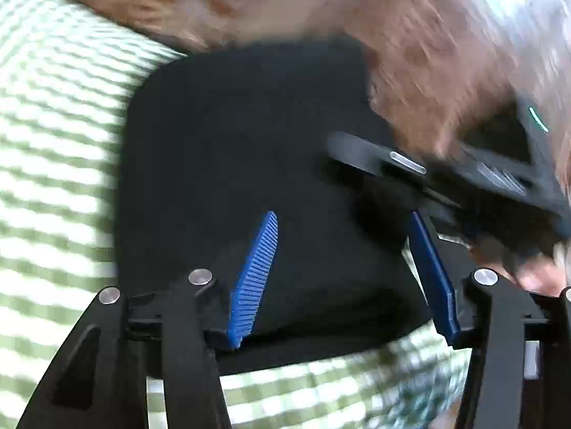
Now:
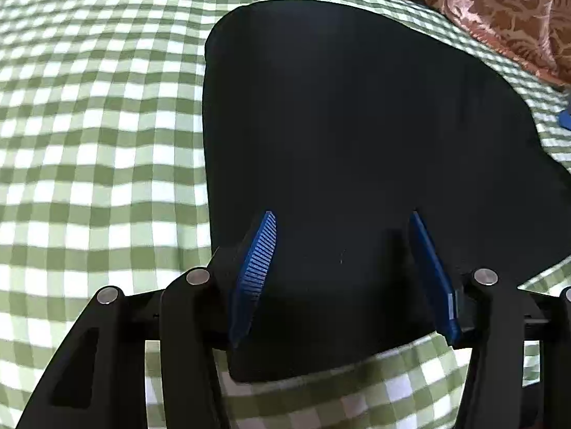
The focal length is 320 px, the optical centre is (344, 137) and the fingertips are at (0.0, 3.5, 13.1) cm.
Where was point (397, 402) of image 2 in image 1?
[302, 410]
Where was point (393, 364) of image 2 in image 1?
[297, 382]
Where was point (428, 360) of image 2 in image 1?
[323, 383]
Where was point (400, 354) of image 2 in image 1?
[303, 376]
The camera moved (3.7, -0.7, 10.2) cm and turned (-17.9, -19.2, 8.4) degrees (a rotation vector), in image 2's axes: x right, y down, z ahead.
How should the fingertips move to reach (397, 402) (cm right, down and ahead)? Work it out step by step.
Match in image 1: (302, 410)
Lens distortion: too large to triangulate
Depth by eye ≈ 14.0 cm
Right of the camera ≈ 3.2 cm
Down from the camera ≈ 15.8 cm
Offset = (right, down, depth) − fingertips = (3.2, 15.8, 14.0) − (0.0, 3.5, 13.1) = (3.2, 12.3, 0.9) cm
Between the fingers? no
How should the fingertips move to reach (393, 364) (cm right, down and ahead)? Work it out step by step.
Match in image 1: (297, 382)
Lens distortion: too large to triangulate
Depth by eye ≈ 15.5 cm
Right of the camera ≈ 3.0 cm
Down from the camera ≈ 13.6 cm
Offset = (right, down, depth) − fingertips = (3.0, 13.6, 15.5) − (0.0, 3.5, 13.1) = (3.0, 10.1, 2.4) cm
Between the fingers? no
